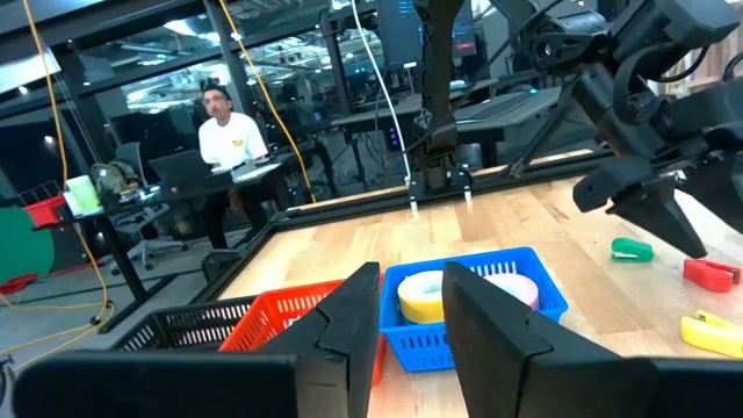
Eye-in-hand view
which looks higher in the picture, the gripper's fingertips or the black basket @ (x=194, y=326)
The gripper's fingertips are higher in the picture.
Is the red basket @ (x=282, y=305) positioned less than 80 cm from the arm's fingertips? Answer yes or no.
yes
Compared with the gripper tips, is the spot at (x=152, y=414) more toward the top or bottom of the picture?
The spot at (x=152, y=414) is closer to the bottom edge than the gripper tips.
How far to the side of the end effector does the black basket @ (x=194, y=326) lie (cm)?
Estimate: 23.0 cm left.
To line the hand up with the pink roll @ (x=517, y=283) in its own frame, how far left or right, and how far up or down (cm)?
It's 11.8 cm right and 12.1 cm down.
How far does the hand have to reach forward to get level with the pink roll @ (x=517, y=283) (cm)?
Something like 20.1 cm.
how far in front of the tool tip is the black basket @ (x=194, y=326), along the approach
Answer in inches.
11.1 in or so.
